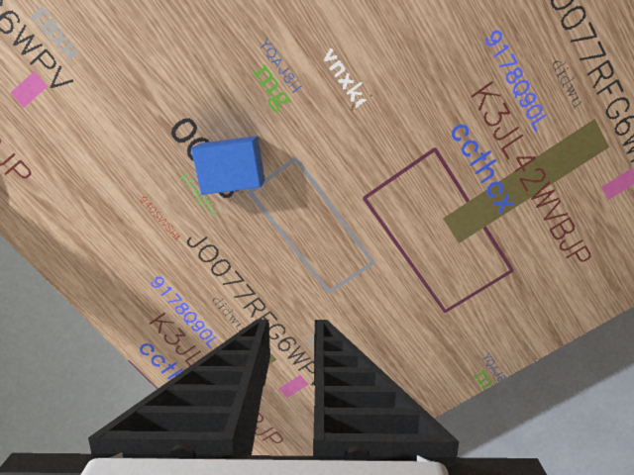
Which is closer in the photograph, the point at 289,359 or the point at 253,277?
the point at 253,277

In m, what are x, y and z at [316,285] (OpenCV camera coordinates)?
(0.000, 0.048, 0.448)

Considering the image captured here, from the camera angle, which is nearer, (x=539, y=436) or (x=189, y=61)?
(x=189, y=61)

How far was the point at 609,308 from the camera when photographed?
45.7 cm

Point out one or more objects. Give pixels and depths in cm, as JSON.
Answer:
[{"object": "block", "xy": [228, 165], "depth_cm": 37.5}]

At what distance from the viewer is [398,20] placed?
370 millimetres

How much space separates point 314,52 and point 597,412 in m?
0.544

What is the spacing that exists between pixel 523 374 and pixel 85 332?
111.3 centimetres

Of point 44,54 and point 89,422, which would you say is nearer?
point 44,54

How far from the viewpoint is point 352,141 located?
402mm

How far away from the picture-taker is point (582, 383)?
0.605 m

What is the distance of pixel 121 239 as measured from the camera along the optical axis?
0.431 m

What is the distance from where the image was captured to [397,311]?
457mm

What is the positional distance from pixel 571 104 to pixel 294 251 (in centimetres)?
27.9

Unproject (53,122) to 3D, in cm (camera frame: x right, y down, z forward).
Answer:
(-23.1, -10.1, 39.5)

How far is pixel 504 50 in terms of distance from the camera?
37.8cm

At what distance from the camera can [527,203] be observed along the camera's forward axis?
42.1 cm

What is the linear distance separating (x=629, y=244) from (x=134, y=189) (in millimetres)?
474
